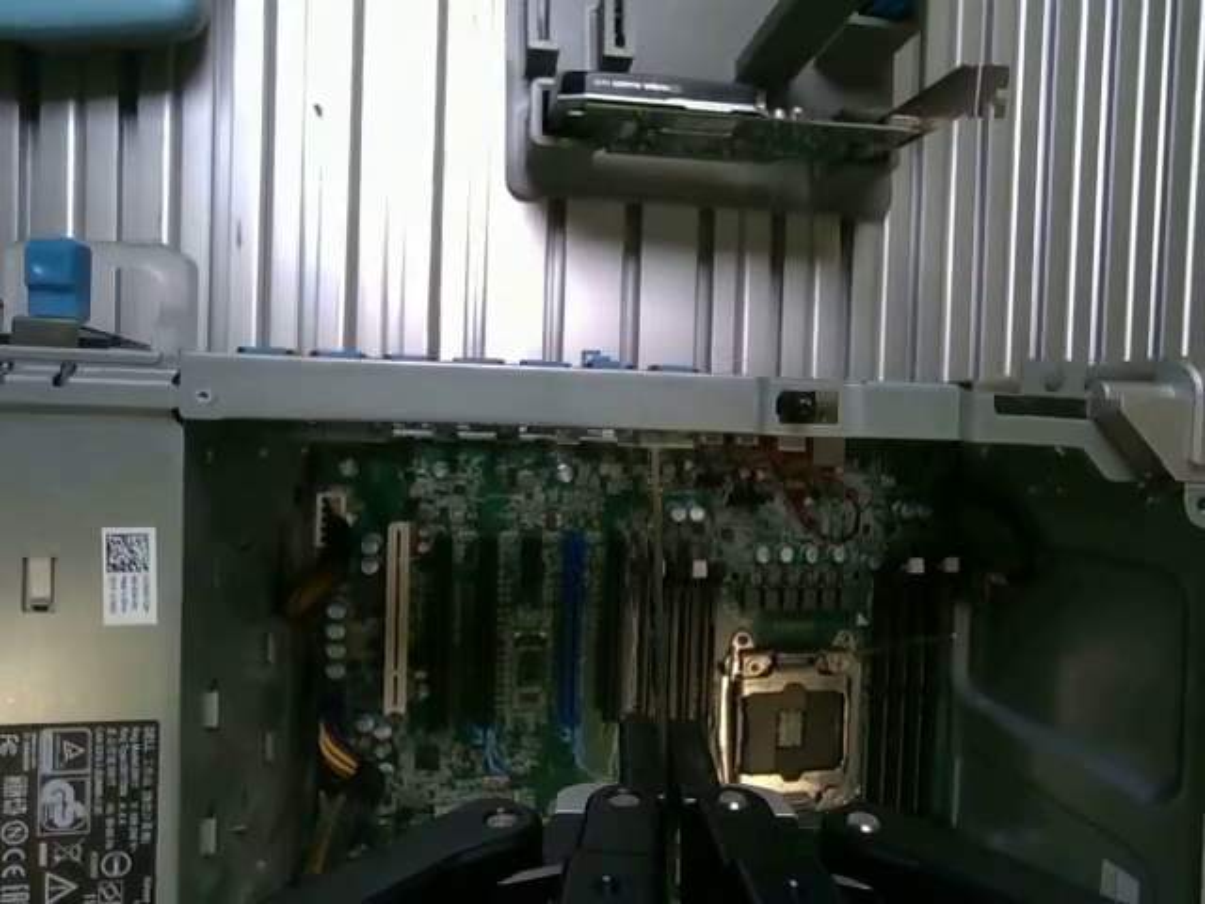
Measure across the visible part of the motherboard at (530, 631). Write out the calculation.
True size: about 27.7 cm
Edges: (315, 641), (872, 617)
Size in the image = sqrt((872 - 315)^2 + (641 - 617)^2) = 558 px
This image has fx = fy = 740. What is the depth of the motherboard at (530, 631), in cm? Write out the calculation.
Depth = focal length * true size / size in the image = 740 * 27.7 / 558 = 36.7 cm
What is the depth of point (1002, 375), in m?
0.42
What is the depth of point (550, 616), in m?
0.36
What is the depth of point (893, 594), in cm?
38.8
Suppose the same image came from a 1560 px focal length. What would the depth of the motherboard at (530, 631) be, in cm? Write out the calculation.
Depth = focal length * true size / size in the image = 1560 * 27.7 / 558 = 77.4 cm
